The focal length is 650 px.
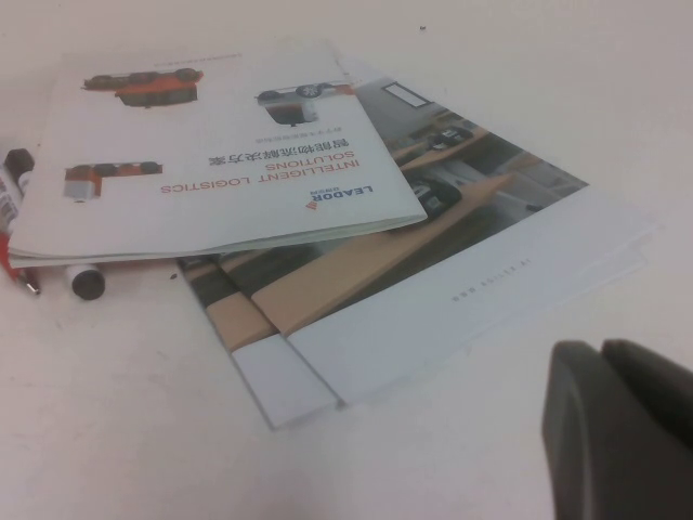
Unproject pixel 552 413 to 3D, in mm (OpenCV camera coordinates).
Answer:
(38, 26, 117)

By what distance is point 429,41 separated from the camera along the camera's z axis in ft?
1.933

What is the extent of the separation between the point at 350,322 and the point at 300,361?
3.3cm

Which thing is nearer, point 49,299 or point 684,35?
point 49,299

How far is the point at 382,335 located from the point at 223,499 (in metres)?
0.105

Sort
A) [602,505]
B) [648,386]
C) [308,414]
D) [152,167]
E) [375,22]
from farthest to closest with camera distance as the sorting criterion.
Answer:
[375,22], [152,167], [308,414], [648,386], [602,505]

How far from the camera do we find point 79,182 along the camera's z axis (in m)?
0.406

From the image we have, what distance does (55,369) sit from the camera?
0.295 metres

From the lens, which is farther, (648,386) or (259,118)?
(259,118)

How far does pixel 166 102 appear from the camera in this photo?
49.5 cm

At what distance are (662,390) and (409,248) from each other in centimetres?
26.6

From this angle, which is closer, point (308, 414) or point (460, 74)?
point (308, 414)

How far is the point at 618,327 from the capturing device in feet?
1.025

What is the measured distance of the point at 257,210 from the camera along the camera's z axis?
38.5cm

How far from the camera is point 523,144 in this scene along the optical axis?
17.55 inches

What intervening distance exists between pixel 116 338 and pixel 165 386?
4.1 centimetres

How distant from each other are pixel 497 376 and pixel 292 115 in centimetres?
26.9

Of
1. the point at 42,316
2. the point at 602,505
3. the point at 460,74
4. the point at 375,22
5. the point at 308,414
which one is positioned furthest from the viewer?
the point at 375,22

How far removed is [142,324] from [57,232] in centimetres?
8.7

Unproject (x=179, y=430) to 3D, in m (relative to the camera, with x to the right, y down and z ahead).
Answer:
(-0.065, 0.067, 0.269)

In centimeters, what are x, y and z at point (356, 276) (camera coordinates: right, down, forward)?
(1.0, 0.5, 34.0)

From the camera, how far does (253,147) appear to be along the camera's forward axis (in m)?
0.443

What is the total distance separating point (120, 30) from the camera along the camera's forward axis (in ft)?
2.012
